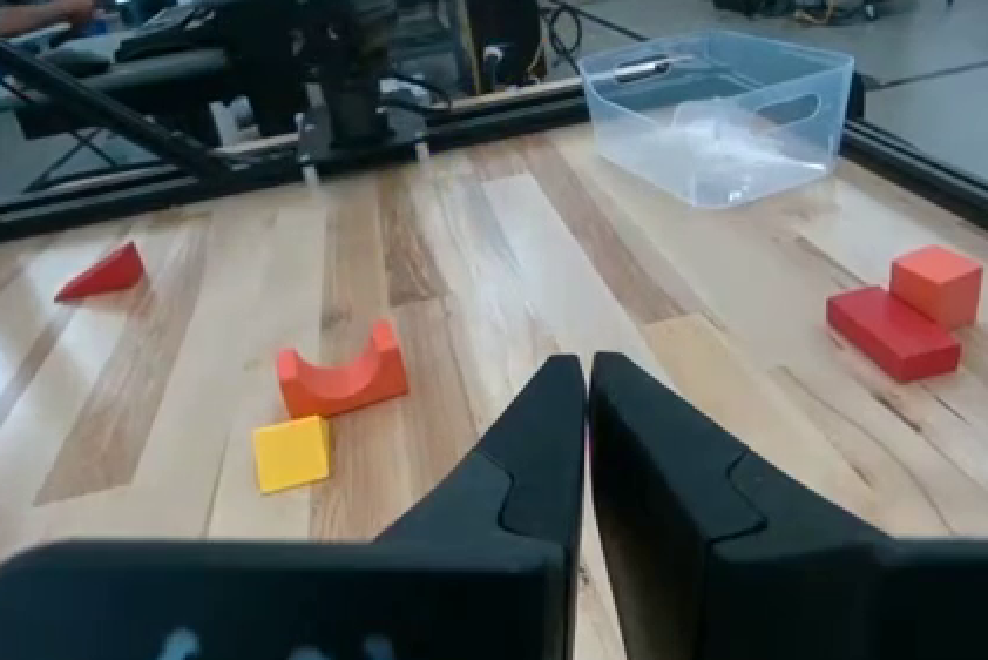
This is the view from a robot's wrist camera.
Asked which side of the orange cube at (x=935, y=275) the yellow block at (x=294, y=449) is on, which answer would be a lie, right or left? right
Taking image rows numbered from the bottom, is the row of the red-orange arch block at (x=325, y=391) minus the row of the orange cube at (x=935, y=275) positive or negative? negative
For an observer opposite the camera and looking at it, does the orange cube at (x=935, y=275) appear to the right of the red-orange arch block at (x=325, y=391)? no
